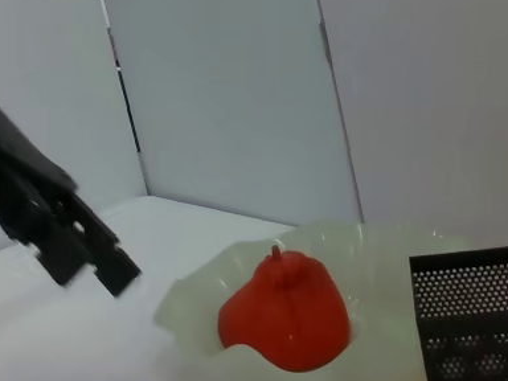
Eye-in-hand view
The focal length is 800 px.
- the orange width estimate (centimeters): 8
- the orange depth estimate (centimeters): 53
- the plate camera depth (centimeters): 57
